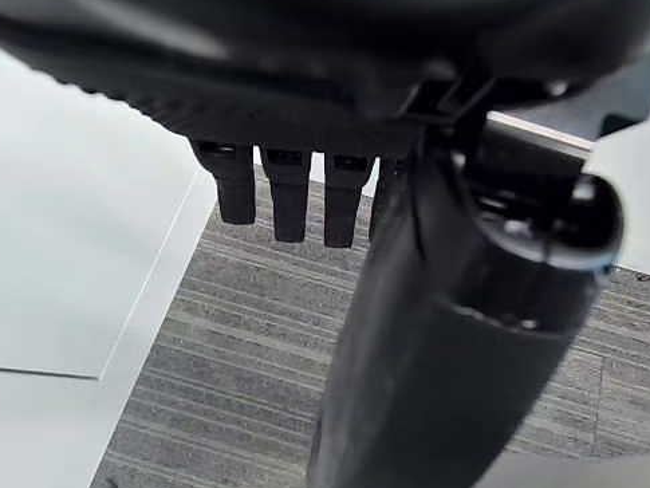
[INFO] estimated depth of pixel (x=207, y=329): 26.0 in.
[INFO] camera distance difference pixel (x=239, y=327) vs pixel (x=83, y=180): 9.8 in.
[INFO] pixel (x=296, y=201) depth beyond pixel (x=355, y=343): 3.0 in.
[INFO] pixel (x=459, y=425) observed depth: 2.5 in.
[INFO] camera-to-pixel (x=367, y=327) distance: 2.5 in.
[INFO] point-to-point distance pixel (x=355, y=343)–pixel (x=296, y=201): 3.2 in.
